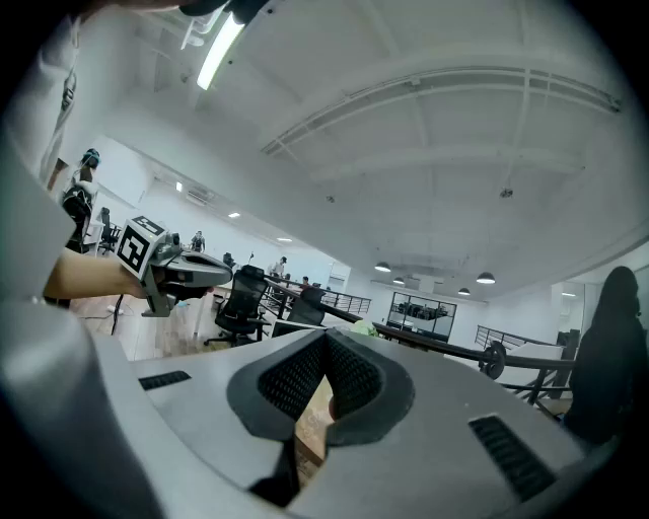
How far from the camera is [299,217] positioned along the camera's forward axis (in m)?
4.120

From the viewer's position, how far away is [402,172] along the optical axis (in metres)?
2.707

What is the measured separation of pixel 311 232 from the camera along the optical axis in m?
4.535

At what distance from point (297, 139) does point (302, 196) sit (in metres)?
1.654

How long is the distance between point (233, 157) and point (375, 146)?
9.492 ft

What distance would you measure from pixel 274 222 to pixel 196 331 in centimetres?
291.1

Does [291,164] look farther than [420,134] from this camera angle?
Yes

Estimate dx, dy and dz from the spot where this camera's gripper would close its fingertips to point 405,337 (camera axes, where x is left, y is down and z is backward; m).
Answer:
(-0.675, 0.636, -1.005)

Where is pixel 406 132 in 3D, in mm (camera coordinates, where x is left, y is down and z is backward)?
(-1266, -1923, -1857)

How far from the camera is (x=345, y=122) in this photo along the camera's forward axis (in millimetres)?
2039

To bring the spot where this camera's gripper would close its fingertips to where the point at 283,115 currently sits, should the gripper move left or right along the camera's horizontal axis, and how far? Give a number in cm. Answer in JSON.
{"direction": "left", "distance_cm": 67.9}

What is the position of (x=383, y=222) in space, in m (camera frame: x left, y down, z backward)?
(-1.873, -1.038, -4.678)

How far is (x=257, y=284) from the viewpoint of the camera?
2237 mm

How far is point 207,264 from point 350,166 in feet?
11.222

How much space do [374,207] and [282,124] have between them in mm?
3093

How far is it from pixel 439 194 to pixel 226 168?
4653 mm

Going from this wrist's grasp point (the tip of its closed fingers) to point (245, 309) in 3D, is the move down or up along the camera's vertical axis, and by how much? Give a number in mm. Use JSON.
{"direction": "down", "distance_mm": 771}

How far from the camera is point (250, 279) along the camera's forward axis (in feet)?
7.316

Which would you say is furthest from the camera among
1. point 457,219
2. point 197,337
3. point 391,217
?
point 391,217

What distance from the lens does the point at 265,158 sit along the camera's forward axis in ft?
9.957

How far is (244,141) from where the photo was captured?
2.645 meters

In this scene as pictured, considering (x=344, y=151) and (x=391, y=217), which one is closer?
(x=344, y=151)

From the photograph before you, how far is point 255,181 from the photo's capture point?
3127 mm

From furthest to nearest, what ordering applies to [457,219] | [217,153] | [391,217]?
[391,217]
[457,219]
[217,153]

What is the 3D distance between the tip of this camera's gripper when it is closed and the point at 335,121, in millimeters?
2670

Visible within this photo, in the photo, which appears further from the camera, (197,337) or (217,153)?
(217,153)

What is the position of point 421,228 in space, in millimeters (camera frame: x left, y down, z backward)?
(-2950, -809, -4235)
